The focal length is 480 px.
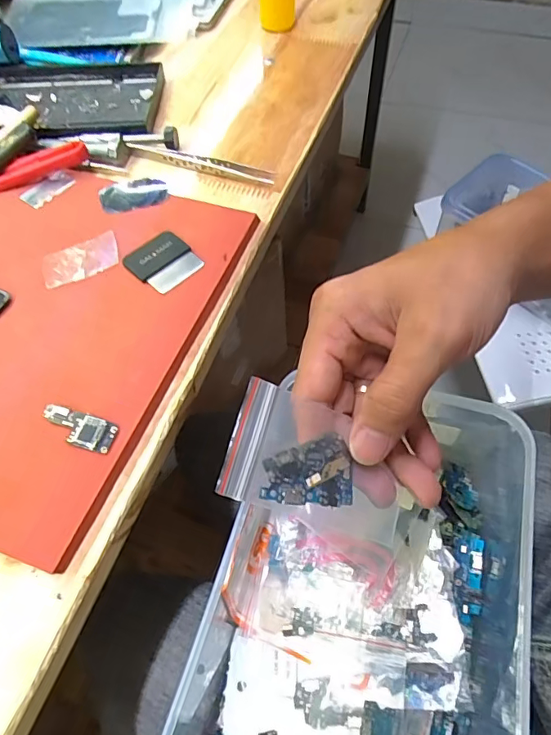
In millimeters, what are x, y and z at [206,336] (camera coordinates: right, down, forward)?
(-41, -18, 286)

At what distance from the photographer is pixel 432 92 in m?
1.543

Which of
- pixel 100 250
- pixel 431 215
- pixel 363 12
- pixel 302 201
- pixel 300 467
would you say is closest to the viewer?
pixel 300 467

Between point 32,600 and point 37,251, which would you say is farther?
point 37,251

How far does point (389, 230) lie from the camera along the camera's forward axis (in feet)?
4.253

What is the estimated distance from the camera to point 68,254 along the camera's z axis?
1.029 feet

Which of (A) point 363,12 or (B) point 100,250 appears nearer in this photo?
(B) point 100,250

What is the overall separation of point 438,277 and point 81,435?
186 mm

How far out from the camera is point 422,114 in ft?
4.553

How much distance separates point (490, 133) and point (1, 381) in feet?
5.261

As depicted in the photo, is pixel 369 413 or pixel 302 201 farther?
pixel 302 201

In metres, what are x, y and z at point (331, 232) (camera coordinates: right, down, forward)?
(0.132, -0.319, 1.127)

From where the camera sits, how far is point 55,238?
1.055 ft

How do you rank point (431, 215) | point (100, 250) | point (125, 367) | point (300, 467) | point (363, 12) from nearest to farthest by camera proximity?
point (300, 467), point (125, 367), point (100, 250), point (363, 12), point (431, 215)

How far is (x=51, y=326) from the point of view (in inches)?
11.16

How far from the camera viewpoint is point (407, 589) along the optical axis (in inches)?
11.21

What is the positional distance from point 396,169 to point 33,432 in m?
1.472

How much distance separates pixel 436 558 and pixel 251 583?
0.385 ft

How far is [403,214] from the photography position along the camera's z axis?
61.02 inches

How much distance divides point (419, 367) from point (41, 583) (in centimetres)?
19.2

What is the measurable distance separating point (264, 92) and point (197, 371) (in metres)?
0.279

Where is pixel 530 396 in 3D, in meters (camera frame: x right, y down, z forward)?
(0.303, 0.034, 0.567)

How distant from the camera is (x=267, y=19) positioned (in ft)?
1.511
